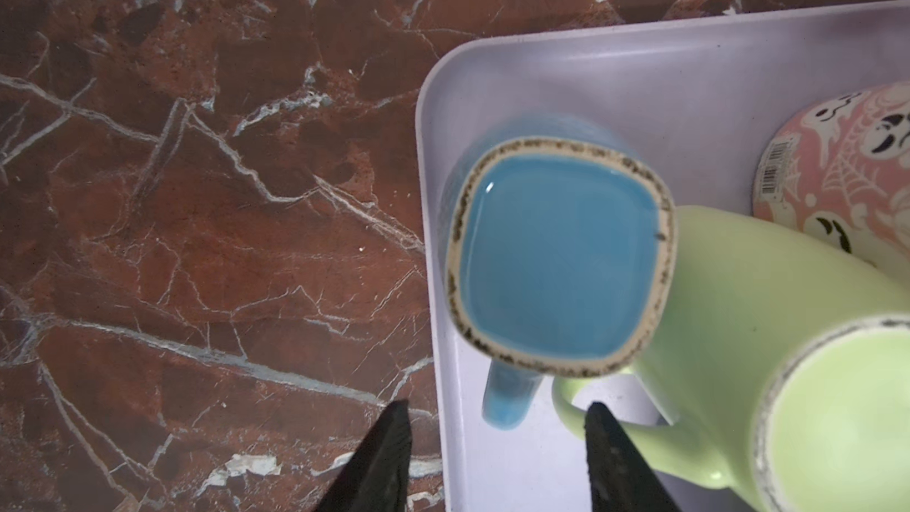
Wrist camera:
Treated as a south-up map, would the blue mug at (554,250) lie to the south of the green mug at (835,405)? yes
Coming at the green mug at (835,405) from the same side as the blue mug at (554,250): is that the left or right in the camera image? left
